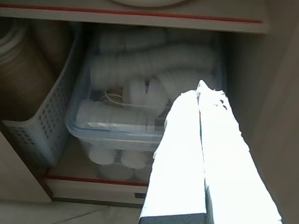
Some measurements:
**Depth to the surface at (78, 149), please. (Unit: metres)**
About 0.770 metres.

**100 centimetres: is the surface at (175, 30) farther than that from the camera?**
No.

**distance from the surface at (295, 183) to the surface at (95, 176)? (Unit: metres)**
Approximately 0.509 metres.

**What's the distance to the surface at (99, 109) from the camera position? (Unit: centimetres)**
Somewhere near 58.0 centimetres.

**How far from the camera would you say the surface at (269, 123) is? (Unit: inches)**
It's 14.7 inches away.

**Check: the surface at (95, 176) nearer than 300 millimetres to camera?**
No.

